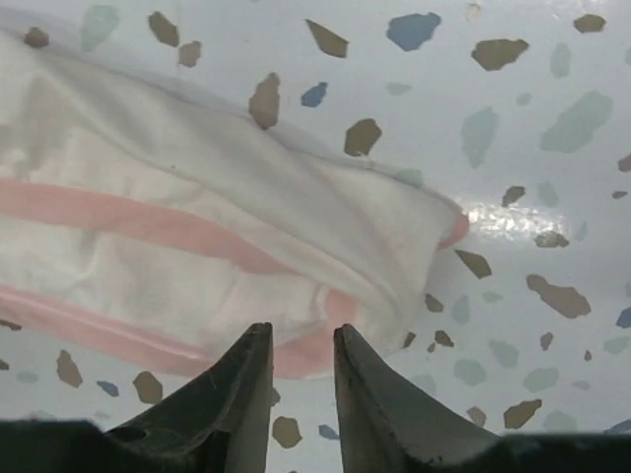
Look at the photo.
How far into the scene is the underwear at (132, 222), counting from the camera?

about 21.3 cm

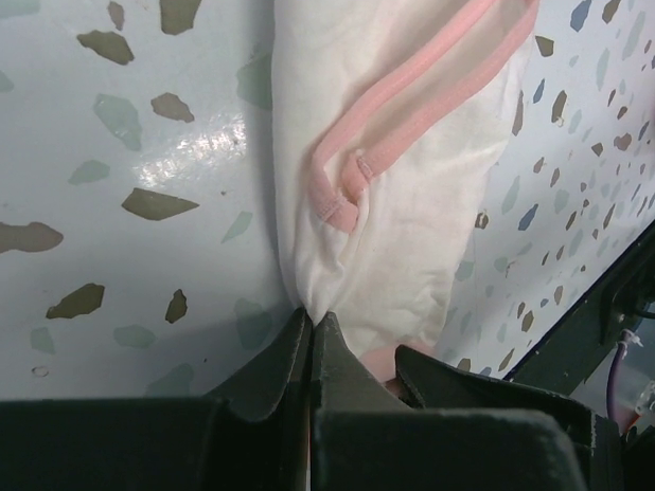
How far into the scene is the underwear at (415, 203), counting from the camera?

about 15.0 cm

